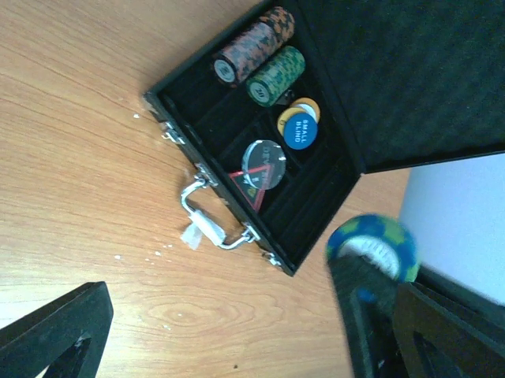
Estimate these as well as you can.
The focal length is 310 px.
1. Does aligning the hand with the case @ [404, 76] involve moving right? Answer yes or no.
yes
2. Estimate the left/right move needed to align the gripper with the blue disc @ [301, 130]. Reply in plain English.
With respect to the gripper tips, the lateral displacement of the blue disc @ [301, 130] is 6.5 centimetres to the right.
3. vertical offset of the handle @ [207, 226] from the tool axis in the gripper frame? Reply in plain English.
The gripper's vertical error to the handle @ [207, 226], expressed in its own frame, is 11.2 centimetres down.
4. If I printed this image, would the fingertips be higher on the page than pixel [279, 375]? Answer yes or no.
Yes.
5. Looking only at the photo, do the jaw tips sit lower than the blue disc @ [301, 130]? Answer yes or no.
Yes.
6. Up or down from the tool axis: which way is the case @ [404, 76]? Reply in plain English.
In the gripper frame, pointing straight at the case @ [404, 76] requires the gripper to move up.
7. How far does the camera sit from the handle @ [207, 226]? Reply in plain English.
The estimated depth of the handle @ [207, 226] from the camera is 35.0 centimetres.
